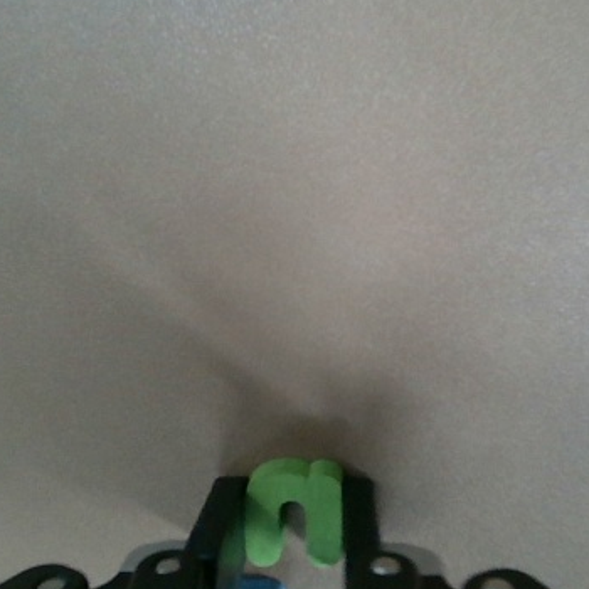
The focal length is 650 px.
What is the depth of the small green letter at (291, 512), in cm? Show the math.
Actual span ≈ 2.3 cm
Opposite edges: (244, 512), (342, 512)
Span in the image = 342 - 244 = 98 px
Distance = focal length · actual span / span in the image = 650 · 2.3 / 98 = 15.3 cm
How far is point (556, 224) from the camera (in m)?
0.140
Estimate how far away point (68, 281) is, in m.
0.147
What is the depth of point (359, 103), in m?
0.136
